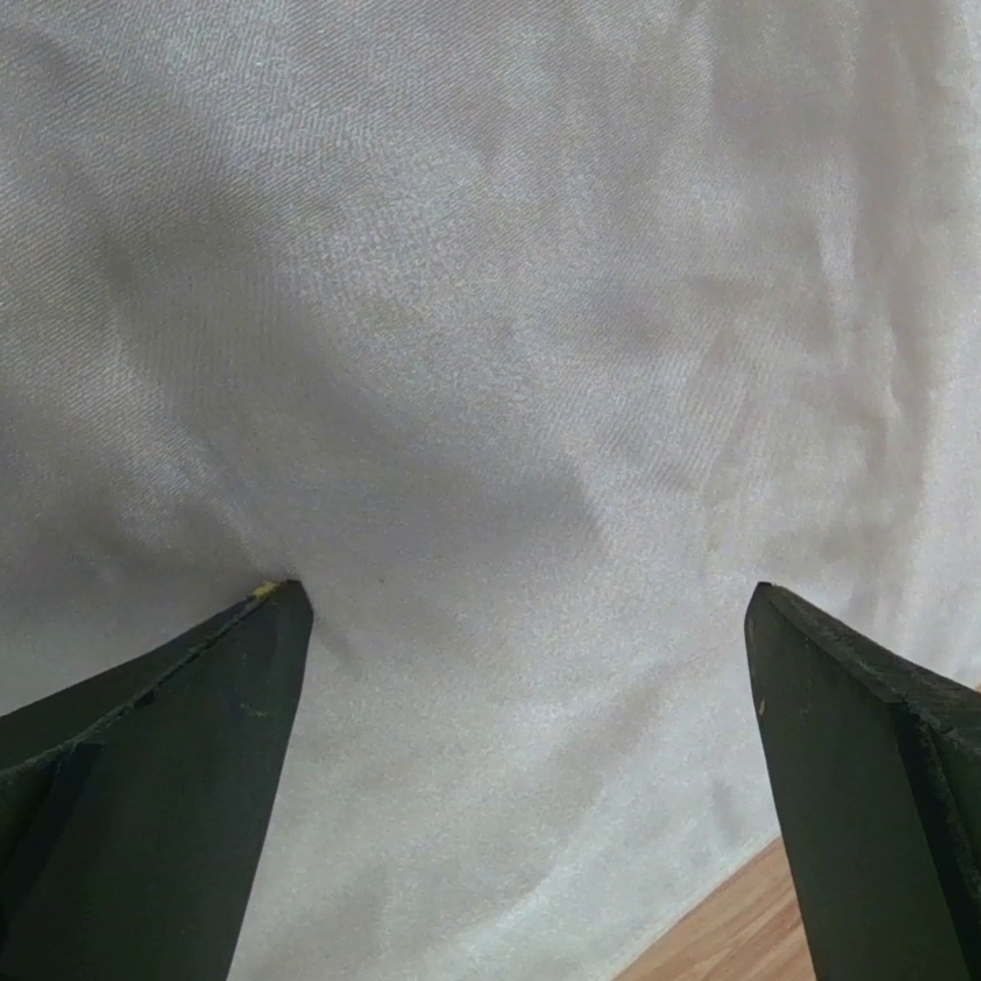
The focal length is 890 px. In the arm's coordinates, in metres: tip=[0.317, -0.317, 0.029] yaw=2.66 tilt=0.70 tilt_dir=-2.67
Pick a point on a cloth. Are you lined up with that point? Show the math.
Cloth: at (525, 602)
Going straight down, the gripper lands at: (472, 564)
Offset right in the picture ≈ 0.012 m
Offset up in the picture ≈ -0.010 m
Picture right, in the arm's axes = (cos(yaw), sin(yaw)) = (cos(2.66), sin(2.66)) = (-0.886, 0.463)
Picture up, in the arm's axes = (-sin(yaw), cos(yaw)) = (-0.463, -0.886)
Move = offset right × picture right + offset up × picture up = 0.012 × (-0.886, 0.463) + (-0.010) × (-0.463, -0.886) = (-0.006, 0.014) m
New position = tip + move = (0.317, -0.317) + (-0.006, 0.014) = (0.311, -0.303) m
Length of the move = √((-0.006)² + 0.014²) = 0.015 m
Lined up (within 0.02 m)? 0.015 < 0.02, so yes
